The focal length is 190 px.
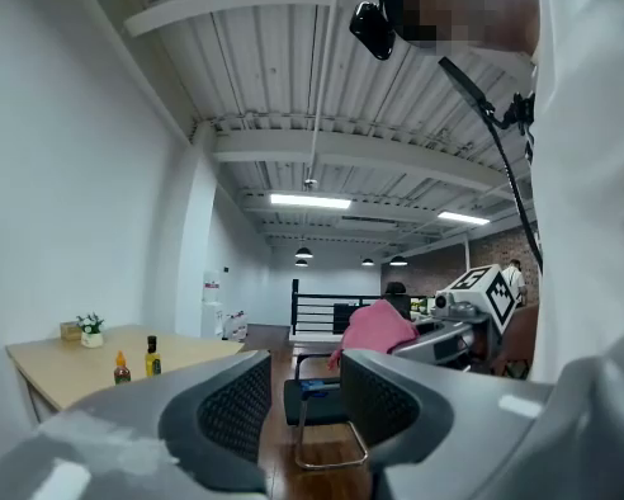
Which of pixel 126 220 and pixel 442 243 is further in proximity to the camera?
pixel 442 243

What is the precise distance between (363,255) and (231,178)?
3.37m

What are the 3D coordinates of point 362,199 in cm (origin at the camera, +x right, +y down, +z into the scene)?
(97.8, -97.4, 363.3)

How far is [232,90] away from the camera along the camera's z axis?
4.771 feet

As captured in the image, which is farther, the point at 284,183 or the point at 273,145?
the point at 284,183

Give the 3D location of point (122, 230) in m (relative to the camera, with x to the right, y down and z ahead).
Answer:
(-1.375, -0.151, 1.030)

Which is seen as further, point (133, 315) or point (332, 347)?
point (332, 347)

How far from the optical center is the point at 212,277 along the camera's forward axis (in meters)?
2.22

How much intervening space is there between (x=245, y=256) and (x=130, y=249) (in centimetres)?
290.9

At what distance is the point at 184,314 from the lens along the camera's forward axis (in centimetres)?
154.8

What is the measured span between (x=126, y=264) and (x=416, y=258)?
17.826ft

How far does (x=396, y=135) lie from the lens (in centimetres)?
198.7

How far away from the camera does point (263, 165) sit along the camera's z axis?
2.71 meters

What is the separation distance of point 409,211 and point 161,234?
4.16 m

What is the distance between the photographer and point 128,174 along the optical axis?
3.364 feet

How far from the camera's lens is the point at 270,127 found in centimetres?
198.0

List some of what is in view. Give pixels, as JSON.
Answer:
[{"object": "yellow bottle", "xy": [152, 357]}]

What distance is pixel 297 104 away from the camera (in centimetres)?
168.0
